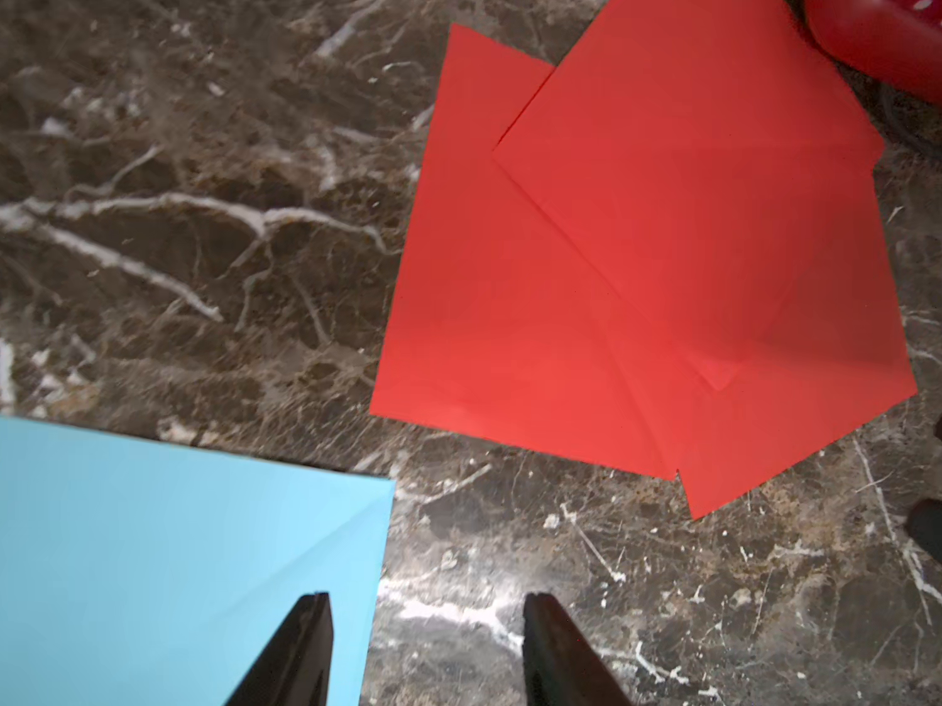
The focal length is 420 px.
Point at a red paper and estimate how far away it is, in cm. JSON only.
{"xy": [688, 143], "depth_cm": 24.1}
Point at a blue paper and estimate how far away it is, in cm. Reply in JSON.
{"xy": [131, 564], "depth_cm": 19.8}
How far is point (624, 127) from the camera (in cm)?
23.2
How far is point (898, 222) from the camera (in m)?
0.274
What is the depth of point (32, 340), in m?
0.185
